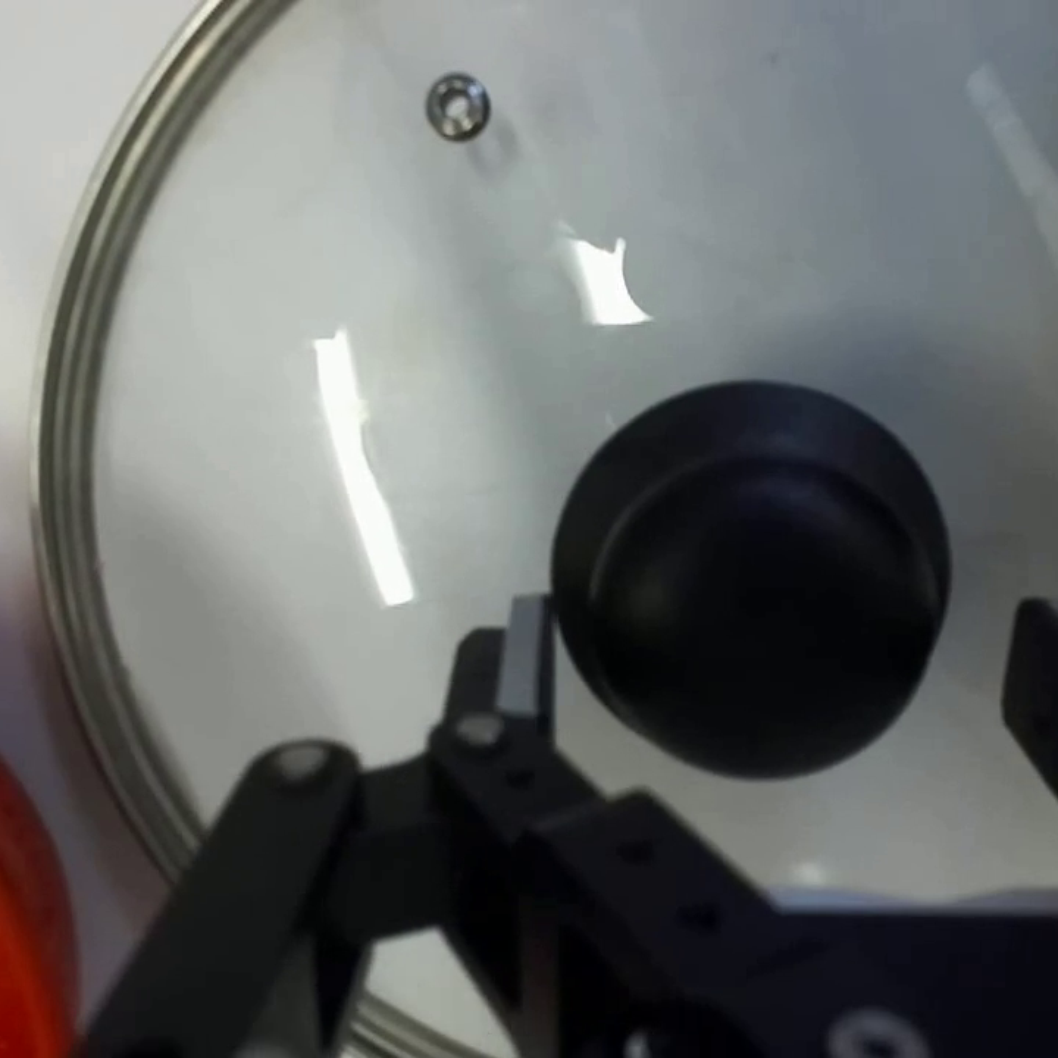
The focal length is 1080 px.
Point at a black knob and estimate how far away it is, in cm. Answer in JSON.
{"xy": [748, 578], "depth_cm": 14.4}
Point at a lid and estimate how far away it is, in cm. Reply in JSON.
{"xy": [1016, 218], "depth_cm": 18.3}
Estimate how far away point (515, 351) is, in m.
0.193
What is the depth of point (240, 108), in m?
0.186
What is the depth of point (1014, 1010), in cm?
8.6
